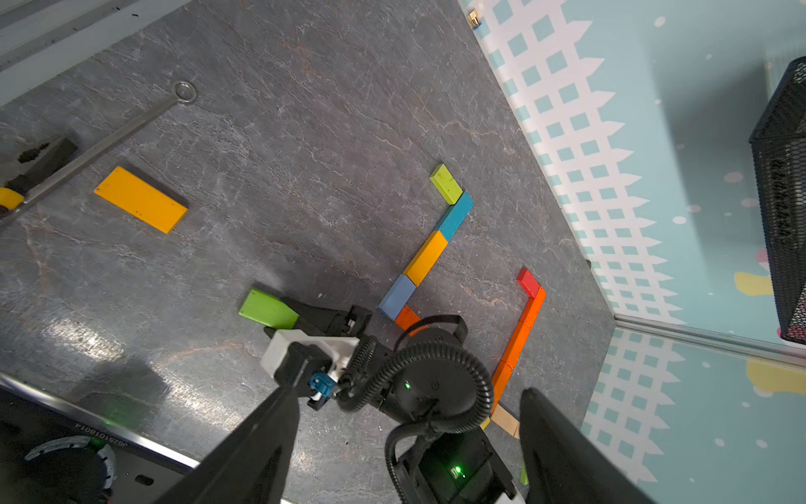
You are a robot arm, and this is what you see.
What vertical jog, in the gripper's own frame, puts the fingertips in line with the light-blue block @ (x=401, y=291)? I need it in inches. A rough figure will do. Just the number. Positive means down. 6
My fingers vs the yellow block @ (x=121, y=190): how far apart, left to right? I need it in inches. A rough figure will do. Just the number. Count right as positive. -10
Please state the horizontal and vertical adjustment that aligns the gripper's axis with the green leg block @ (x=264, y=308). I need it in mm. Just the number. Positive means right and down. -160, 116
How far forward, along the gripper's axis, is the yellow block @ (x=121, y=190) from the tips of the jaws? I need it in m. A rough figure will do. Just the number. 0.19
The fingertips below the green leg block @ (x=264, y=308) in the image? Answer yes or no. yes
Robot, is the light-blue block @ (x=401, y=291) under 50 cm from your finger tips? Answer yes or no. yes
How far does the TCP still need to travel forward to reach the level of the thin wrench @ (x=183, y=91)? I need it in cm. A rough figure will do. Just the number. 26
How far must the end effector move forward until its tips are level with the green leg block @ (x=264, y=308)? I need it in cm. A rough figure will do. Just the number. 19
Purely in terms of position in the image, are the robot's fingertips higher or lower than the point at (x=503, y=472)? higher
